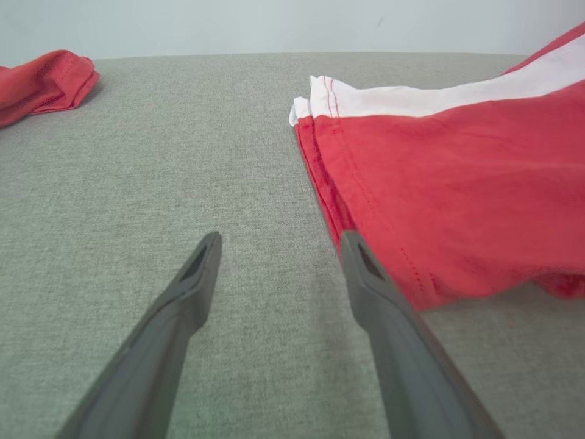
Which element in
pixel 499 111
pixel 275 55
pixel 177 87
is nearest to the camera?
pixel 499 111

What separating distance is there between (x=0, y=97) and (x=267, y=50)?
417mm

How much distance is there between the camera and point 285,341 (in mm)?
117

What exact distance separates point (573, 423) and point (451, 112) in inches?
7.01

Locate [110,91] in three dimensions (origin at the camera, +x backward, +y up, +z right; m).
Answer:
(-0.248, 0.112, -0.158)

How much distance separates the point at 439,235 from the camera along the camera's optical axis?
0.146 m

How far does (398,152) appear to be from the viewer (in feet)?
0.605

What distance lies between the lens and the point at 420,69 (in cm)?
30.7

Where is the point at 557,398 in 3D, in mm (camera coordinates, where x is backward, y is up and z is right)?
(-111, -71, 105)

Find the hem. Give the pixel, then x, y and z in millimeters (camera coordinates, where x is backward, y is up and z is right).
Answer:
(368, 200), at (-160, 10, 40)

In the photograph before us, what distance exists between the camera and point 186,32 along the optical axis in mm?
477

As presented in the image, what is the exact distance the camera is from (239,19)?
479 millimetres

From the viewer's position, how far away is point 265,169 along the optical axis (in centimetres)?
17.7

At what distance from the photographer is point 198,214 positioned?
0.152m

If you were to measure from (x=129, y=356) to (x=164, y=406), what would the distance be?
0.58 inches

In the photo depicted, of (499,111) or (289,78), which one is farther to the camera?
(289,78)

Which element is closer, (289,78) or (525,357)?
(525,357)

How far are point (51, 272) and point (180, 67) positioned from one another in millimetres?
244
